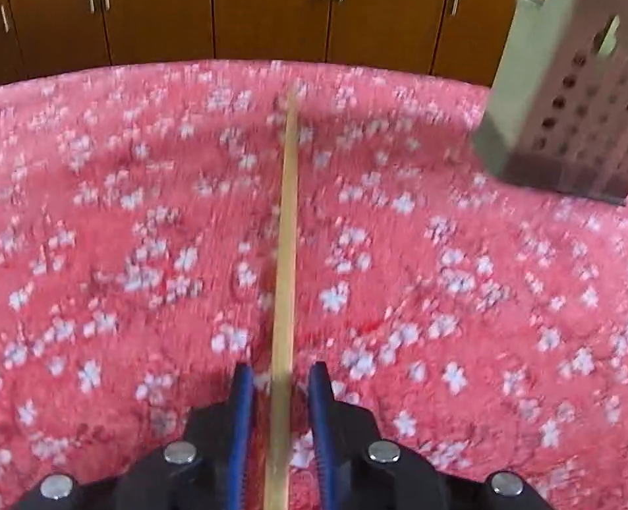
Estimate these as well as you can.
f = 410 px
Question: Guess how far the spot at pixel 305,58 is from the lens. Reply in plain English.
Answer: I'd estimate 127 cm.

Question: Guess how far the spot at pixel 283,45 is from the lens. Reply in plain English.
Answer: I'd estimate 123 cm.

Question: Guess how far the spot at pixel 580,47 is from the lens. Reply in plain English.
Answer: I'd estimate 15 cm.

Question: Guess how far the spot at pixel 451,453 is from the lens. Reply in plain English.
Answer: I'd estimate 12 cm.

Question: Guess how far the spot at pixel 91,358 is from the lens. Reply in plain English.
Answer: I'd estimate 12 cm.

